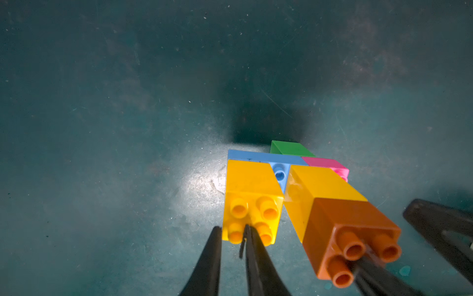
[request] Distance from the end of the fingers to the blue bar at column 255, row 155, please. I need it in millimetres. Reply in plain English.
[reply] The Euclidean distance from the gripper fingertips to the blue bar at column 255, row 155 is 60 mm.
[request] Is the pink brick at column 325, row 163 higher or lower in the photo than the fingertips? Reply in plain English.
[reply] The pink brick at column 325, row 163 is higher in the photo.
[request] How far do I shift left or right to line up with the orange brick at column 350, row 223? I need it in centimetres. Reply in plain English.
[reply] I need to move sideways to line up with the orange brick at column 350, row 223, and the move is 5.2 cm right.
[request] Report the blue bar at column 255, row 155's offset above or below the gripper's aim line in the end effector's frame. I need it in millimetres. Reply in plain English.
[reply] The up/down move of the end effector in its own frame that lines it up with the blue bar at column 255, row 155 is 20 mm up.
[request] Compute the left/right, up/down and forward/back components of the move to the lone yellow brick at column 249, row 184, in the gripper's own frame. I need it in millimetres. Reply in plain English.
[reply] Using the gripper's own axes, the move from the fingertips to the lone yellow brick at column 249, row 184 is 9 mm right, 24 mm up and 16 mm forward.
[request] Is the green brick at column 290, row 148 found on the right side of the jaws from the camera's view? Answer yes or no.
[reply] Yes
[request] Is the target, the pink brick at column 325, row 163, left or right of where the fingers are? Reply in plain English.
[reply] Aligning the TCP with the pink brick at column 325, row 163 requires a shift to the right.
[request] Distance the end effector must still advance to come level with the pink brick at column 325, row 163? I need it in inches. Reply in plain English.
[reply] Along the tool axis, the pink brick at column 325, row 163 sits beyond the tool tip by 1.9 in.
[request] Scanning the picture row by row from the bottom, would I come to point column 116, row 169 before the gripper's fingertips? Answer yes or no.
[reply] No.
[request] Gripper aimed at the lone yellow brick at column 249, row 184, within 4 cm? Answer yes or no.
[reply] Yes
